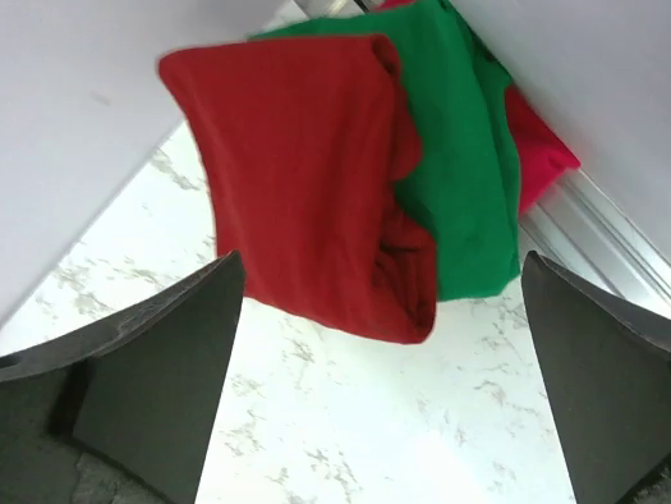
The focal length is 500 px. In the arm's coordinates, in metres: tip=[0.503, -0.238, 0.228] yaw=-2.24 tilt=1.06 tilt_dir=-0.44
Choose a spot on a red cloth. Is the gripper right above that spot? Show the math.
Red cloth: at (303, 127)
Spot straight below the gripper: (487, 271)
Gap right in the image ≈ -0.093 m
Gap up in the image ≈ 0.084 m
Image right, in the arm's axes = (cos(yaw), sin(yaw)) = (cos(-2.24), sin(-2.24)) = (-0.620, -0.784)
Image up, in the arm's axes = (-sin(yaw), cos(yaw)) = (0.784, -0.620)
Move = gap right × image right + gap up × image up = -0.093 × (-0.620, -0.784) + 0.084 × (0.784, -0.620) = (0.124, 0.021) m
New position = tip + move = (0.503, -0.238) + (0.124, 0.021) = (0.627, -0.217) m
Distance to move = √(0.124² + 0.021²) = 0.126 m
Lined up (within 0.02 m)? 0.126 ≥ 0.02, so no
